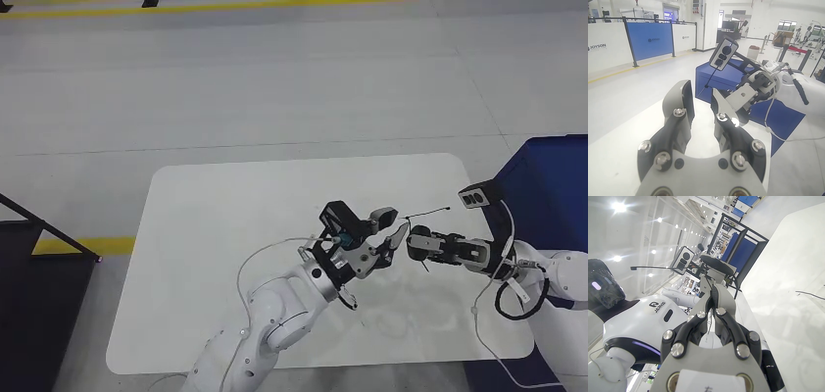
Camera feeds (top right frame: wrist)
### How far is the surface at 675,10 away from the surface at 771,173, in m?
Around 6.169 m.

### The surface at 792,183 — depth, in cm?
Maybe 89.1 cm.

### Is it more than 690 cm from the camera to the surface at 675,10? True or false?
false

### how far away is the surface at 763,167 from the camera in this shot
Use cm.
Its depth is about 6.4 cm.

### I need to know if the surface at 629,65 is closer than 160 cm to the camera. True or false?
false

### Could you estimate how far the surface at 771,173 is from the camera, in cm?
96.1 cm from the camera.

